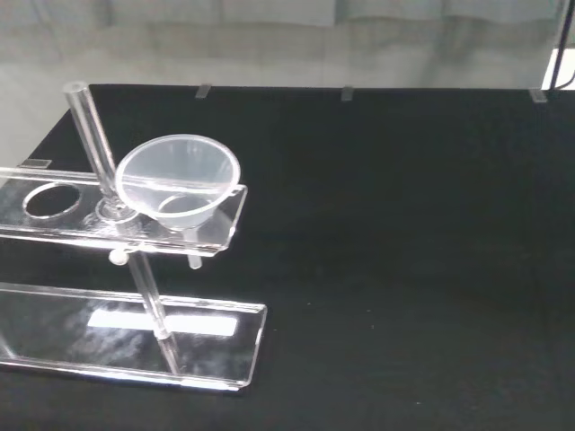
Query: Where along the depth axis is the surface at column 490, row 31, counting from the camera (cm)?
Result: Roughly 99.2 cm from the viewpoint.
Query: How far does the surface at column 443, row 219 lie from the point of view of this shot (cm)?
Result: That's 67.0 cm.
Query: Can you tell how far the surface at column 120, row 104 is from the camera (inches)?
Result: Roughly 36.5 in.
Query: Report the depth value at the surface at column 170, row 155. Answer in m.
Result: It's 0.431 m away.
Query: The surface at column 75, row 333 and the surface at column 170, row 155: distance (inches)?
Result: Estimated: 9.9 in.
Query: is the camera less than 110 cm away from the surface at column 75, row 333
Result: yes
